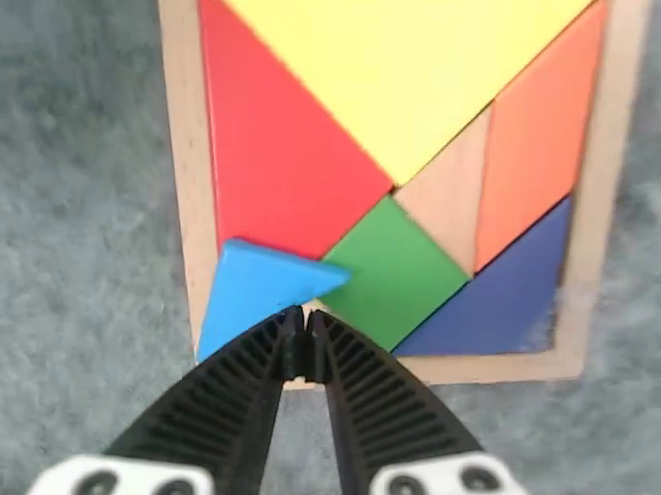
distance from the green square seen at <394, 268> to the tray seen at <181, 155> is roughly 69 millimeters
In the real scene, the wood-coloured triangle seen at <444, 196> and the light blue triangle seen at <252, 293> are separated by 63 millimeters, point to point.
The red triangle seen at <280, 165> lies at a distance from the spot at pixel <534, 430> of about 128 millimeters.
